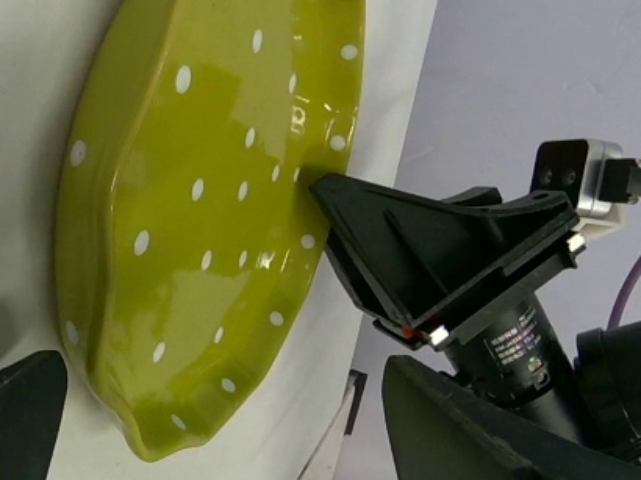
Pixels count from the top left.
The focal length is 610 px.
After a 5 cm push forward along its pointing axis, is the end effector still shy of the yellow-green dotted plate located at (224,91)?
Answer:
yes
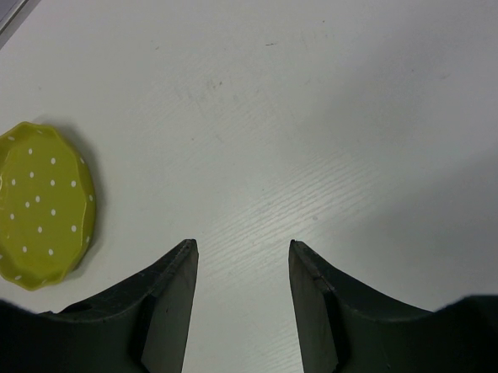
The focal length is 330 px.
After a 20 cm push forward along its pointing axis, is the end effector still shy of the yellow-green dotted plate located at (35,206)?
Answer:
no
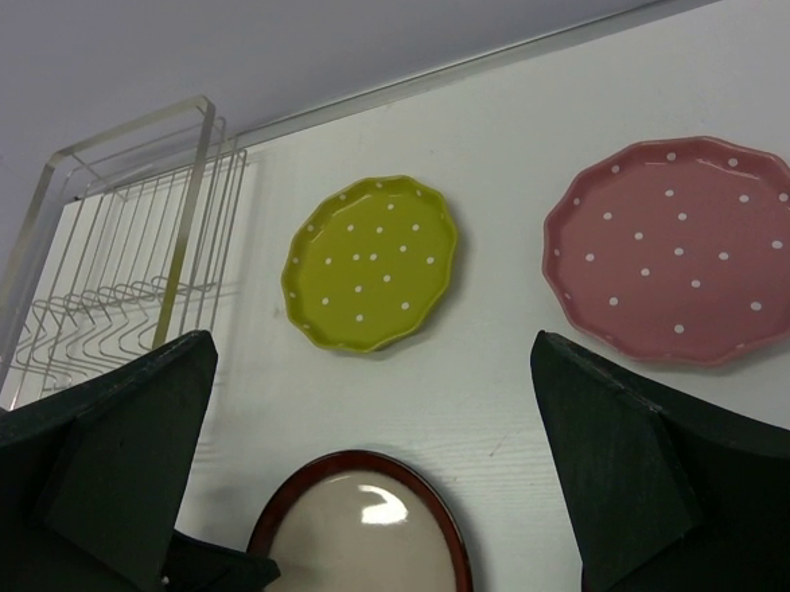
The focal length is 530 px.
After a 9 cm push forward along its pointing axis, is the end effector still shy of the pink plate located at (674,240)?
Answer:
yes
